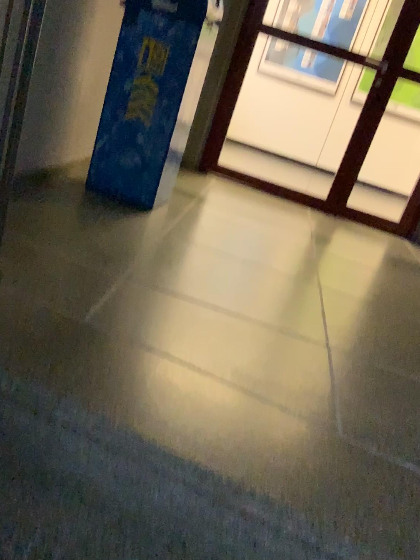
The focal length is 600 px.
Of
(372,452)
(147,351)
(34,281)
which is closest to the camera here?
(372,452)

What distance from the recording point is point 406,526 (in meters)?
1.22

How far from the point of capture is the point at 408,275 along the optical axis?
346 cm

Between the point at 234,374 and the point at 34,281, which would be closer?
the point at 234,374

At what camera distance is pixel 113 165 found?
296cm

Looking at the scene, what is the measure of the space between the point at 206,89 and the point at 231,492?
366cm

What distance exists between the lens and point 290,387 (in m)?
1.64

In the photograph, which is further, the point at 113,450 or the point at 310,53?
the point at 310,53

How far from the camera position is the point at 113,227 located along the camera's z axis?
2553mm

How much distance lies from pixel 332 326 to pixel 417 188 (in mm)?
2582

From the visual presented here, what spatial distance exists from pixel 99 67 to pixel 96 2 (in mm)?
338

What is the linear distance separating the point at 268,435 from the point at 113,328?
53 cm

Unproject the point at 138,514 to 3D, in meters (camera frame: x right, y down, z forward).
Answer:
(-0.15, 0.49, 1.23)

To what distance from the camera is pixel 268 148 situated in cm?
452

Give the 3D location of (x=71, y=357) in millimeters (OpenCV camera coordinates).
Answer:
(-337, 187, 1441)

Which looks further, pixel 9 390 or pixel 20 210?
pixel 20 210

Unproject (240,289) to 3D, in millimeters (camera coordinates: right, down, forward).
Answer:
(113, 37, 2277)

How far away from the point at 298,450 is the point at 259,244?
175 cm

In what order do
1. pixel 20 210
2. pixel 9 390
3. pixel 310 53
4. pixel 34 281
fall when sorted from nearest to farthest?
pixel 9 390
pixel 34 281
pixel 20 210
pixel 310 53

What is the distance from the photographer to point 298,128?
4470 millimetres

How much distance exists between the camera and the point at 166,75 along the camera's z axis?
281 centimetres

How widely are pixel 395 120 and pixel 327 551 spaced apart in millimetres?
3767

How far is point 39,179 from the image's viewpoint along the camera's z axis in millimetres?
2858
